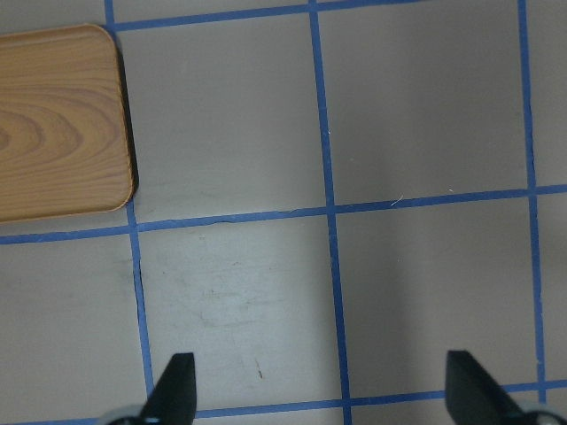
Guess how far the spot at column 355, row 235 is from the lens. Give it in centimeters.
Somewhere near 49.5 cm.
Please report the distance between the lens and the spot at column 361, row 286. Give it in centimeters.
The depth is 49.8 cm.
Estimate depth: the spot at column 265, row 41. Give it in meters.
0.484 m, roughly.
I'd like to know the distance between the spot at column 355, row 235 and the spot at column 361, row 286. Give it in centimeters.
About 6.2 cm.
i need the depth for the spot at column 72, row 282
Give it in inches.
19.8 in, roughly.
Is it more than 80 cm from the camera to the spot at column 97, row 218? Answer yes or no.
No
